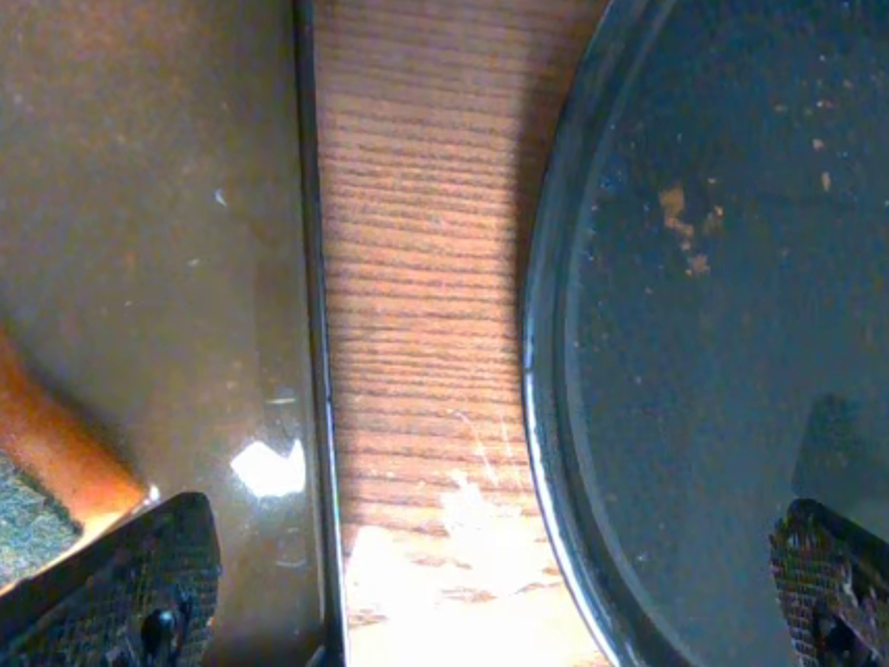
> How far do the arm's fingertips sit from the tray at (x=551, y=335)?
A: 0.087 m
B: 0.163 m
A
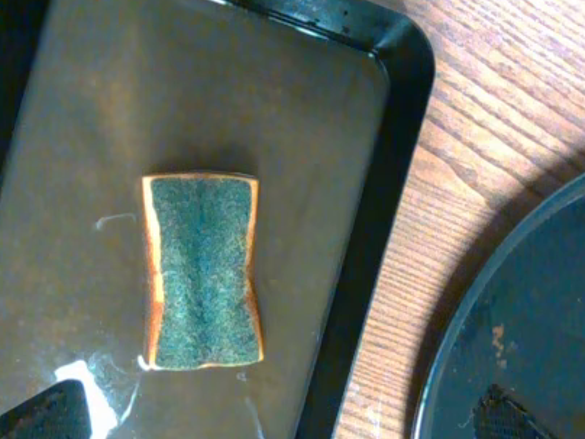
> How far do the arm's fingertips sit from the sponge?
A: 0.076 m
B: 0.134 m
B
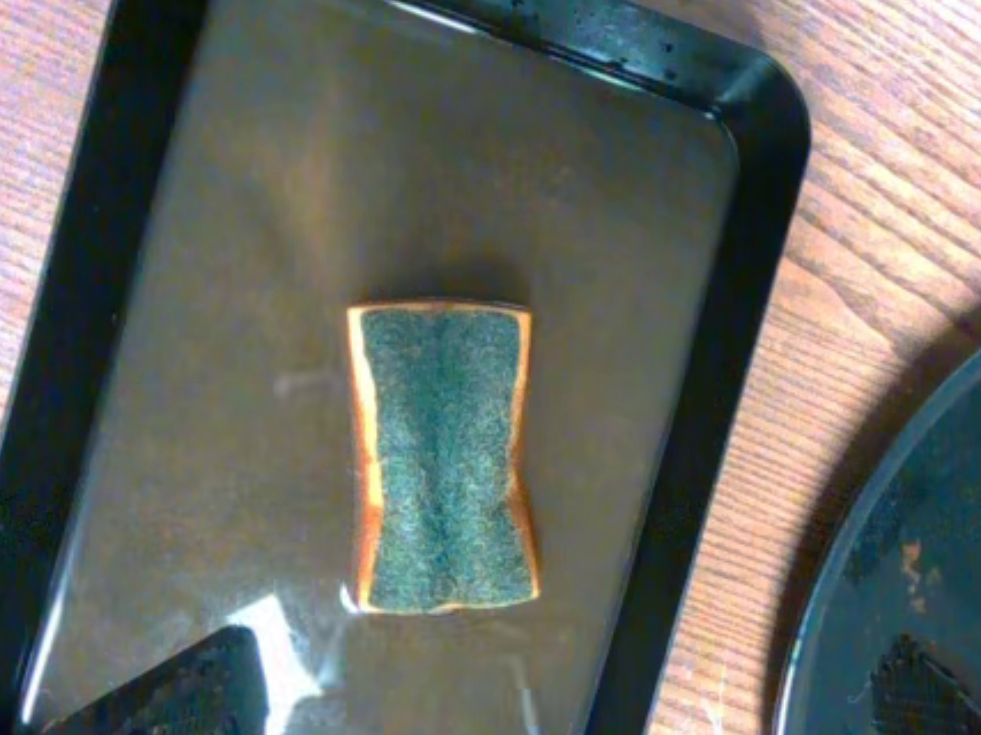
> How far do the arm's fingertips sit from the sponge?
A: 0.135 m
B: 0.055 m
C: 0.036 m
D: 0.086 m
A
